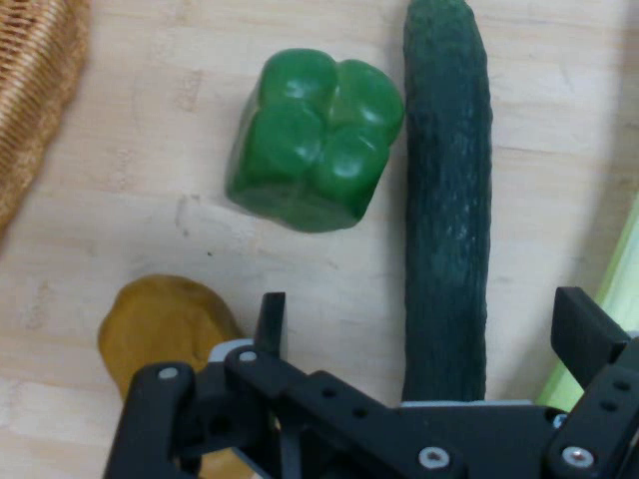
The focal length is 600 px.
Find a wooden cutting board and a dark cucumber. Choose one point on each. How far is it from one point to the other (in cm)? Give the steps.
Wooden cutting board: at (130, 171), depth ≈ 31.2 cm
Dark cucumber: at (446, 195), depth ≈ 26.2 cm
Offset across the image ≈ 15.3 cm
Depth offset = 31.2 − 26.2 = 5.0 cm
Distance = √(offset across the image² + depth offset²) = √(15.3² + 5.0²) = 16.1 cm
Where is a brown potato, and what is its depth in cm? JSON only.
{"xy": [166, 324], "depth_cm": 23.7}
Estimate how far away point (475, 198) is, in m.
0.26
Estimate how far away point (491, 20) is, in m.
0.33
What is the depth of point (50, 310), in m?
0.30
